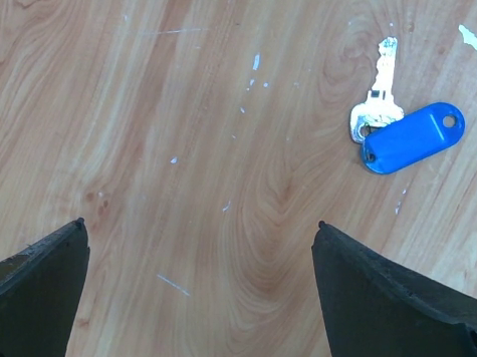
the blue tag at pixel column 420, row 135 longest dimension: 4.8 centimeters
